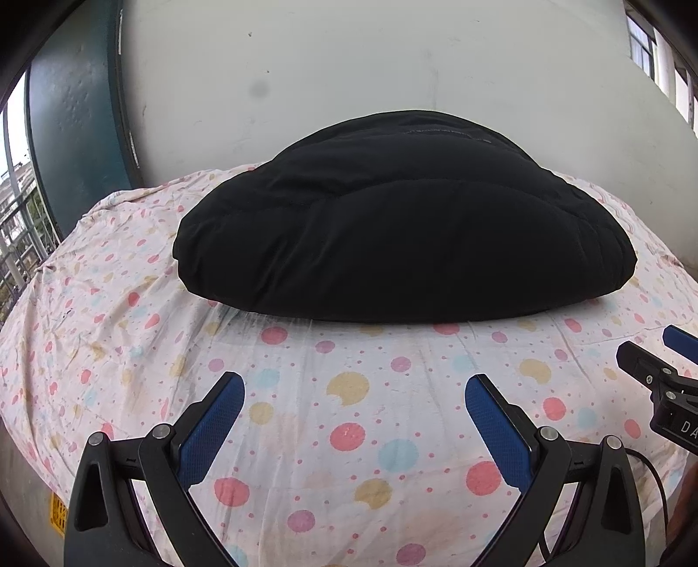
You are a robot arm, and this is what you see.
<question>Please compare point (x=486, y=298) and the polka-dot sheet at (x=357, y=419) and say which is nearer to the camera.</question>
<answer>the polka-dot sheet at (x=357, y=419)</answer>
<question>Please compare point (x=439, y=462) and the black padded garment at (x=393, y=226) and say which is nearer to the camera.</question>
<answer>point (x=439, y=462)</answer>
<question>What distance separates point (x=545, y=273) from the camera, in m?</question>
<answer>0.195 meters</answer>
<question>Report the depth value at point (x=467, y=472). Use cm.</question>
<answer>12.9 centimeters</answer>
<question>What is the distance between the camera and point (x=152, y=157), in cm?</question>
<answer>59.6 centimeters</answer>
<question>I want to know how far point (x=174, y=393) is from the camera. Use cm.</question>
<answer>18.1 centimeters</answer>
